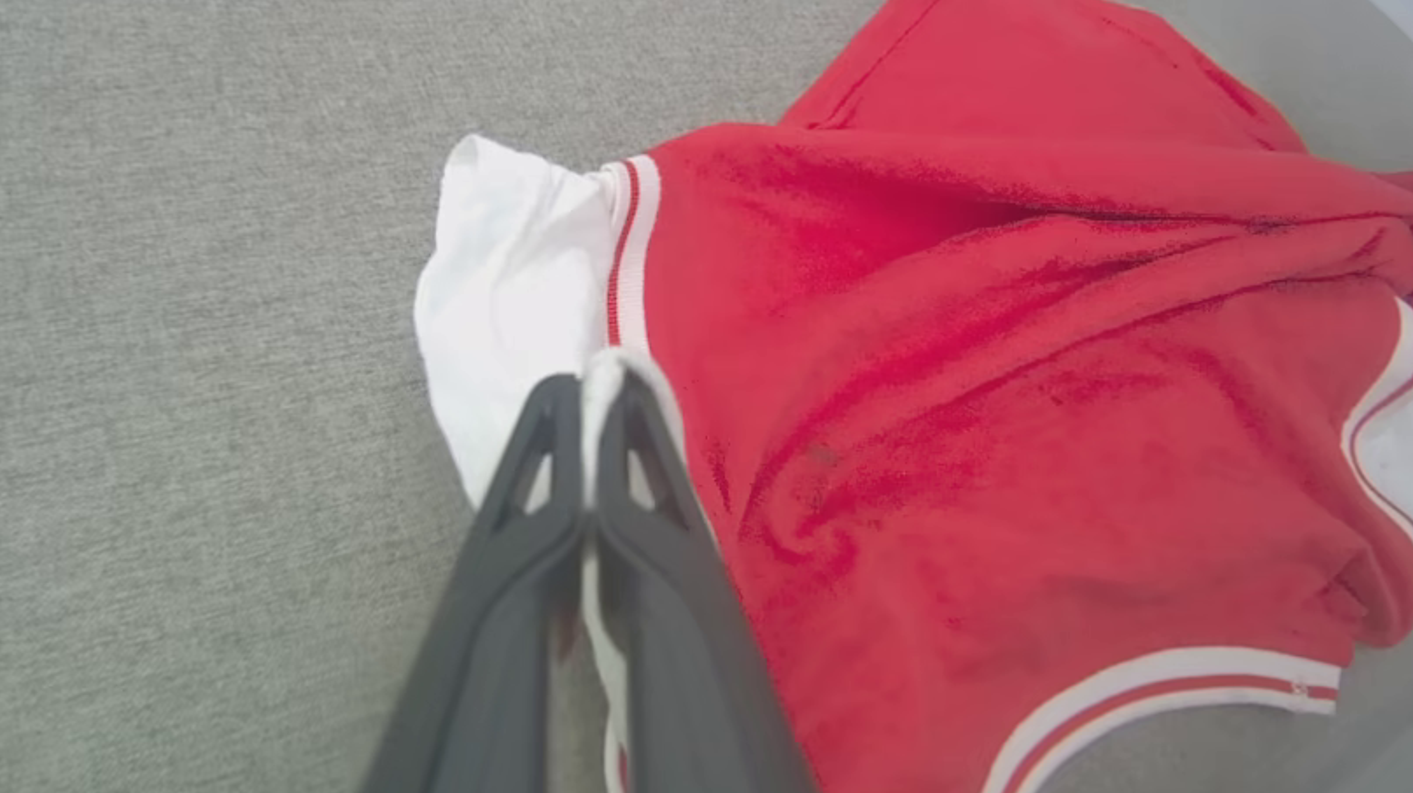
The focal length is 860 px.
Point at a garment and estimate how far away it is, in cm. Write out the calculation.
Pixel: (995, 435)
Endpoints: (741, 125), (1335, 701)
Span in pixels = √((1335 − 741)² + (701 − 125)²) = 827 px
Real span ≈ 23.8 cm
Depth = focal length × real span / span in pixels = 860 × 23.8 / 827 = 24.7 cm
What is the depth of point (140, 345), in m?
0.192
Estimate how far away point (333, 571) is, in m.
0.181
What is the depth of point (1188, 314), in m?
0.273
